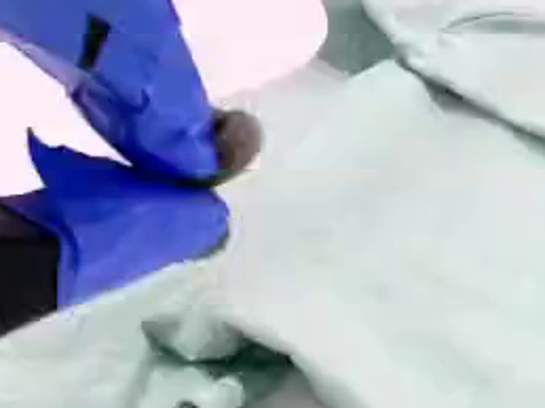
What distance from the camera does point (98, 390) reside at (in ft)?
0.658

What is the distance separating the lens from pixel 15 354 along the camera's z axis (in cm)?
22.2

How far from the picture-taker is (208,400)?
0.188 metres

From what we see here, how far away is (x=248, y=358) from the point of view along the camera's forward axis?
0.203 m

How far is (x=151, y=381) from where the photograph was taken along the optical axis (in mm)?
201
